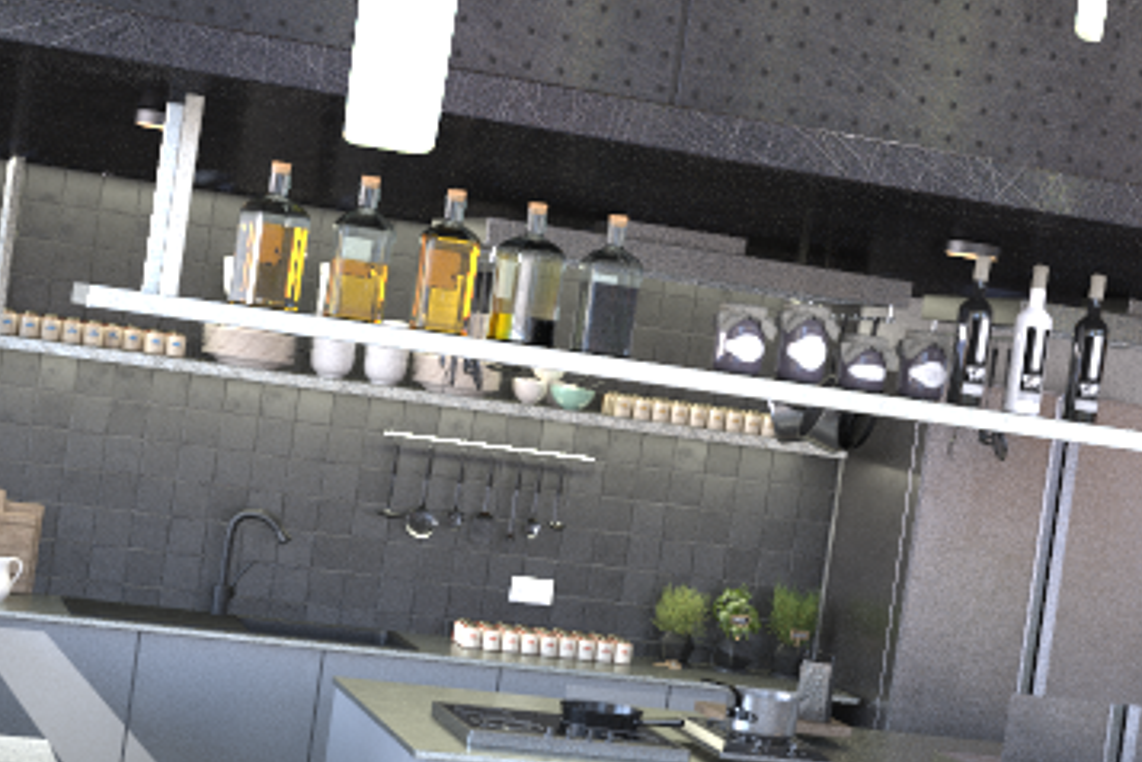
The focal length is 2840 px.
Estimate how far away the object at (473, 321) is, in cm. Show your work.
Endpoints: (480, 260), (470, 388)
True size ≈ 33.9 cm
Apparent size = √((480 - 470)² + (388 - 260)²) = 128 px
Distance = focal length · true size / apparent size = 2840 · 33.9 / 128 = 752.2 cm
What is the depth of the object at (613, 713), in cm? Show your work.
Endpoints: (559, 709), (684, 724)
True size ≈ 34.3 cm
Apparent size = √((684 - 559)² + (724 - 709)²) = 126 px
Distance = focal length · true size / apparent size = 2840 · 34.3 / 126 = 773.1 cm
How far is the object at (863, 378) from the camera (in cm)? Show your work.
Endpoints: (876, 317), (849, 453)
True size ≈ 37.4 cm
Apparent size = √((876 - 849)² + (453 - 317)²) = 139 px
Distance = focal length · true size / apparent size = 2840 · 37.4 / 139 = 764.1 cm
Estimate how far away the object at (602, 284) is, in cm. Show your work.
Endpoints: (618, 213), (597, 355)
True size ≈ 27.9 cm
Apparent size = √((618 - 597)² + (355 - 213)²) = 144 px
Distance = focal length · true size / apparent size = 2840 · 27.9 / 144 = 550.2 cm
